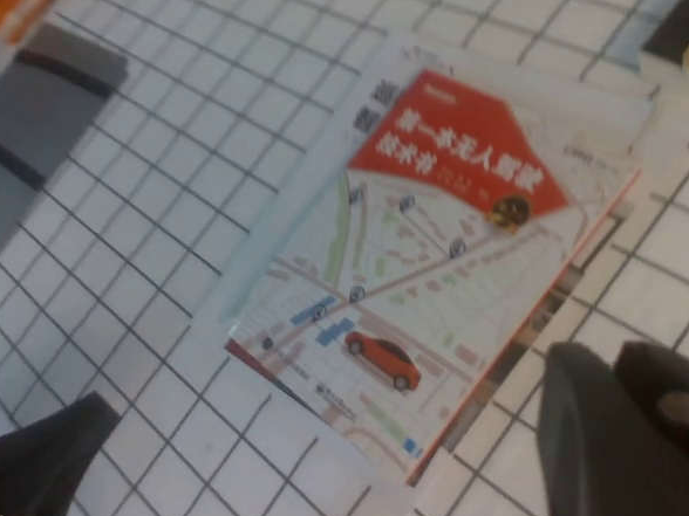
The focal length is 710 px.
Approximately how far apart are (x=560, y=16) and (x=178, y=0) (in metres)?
0.388

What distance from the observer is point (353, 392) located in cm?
44.2

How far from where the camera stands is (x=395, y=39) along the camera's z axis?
56.3 cm

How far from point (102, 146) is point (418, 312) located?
1.260 feet

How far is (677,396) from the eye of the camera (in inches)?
3.83

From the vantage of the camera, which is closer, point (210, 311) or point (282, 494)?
point (282, 494)

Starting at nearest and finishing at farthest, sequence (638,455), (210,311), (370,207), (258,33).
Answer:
(638,455), (370,207), (210,311), (258,33)

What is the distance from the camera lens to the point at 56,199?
0.670m

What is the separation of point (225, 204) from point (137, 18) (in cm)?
28.6

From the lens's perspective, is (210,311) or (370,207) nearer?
(370,207)

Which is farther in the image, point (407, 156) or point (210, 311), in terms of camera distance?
point (210, 311)

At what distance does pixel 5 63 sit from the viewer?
2.633ft

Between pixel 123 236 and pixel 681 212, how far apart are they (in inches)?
16.94

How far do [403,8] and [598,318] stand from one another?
12.02 inches

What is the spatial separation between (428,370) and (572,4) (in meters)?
0.289

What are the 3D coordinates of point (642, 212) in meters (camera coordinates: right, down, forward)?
(0.178, -0.027, 0.430)

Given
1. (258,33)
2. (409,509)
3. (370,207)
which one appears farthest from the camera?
(258,33)

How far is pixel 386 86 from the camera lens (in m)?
0.545

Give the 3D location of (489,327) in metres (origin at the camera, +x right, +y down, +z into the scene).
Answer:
(0.086, 0.041, 0.421)

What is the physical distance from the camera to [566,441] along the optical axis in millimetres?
106

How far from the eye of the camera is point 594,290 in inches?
16.66

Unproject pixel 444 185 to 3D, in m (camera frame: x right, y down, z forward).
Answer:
(0.066, -0.048, 0.471)

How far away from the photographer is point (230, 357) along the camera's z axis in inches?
19.94
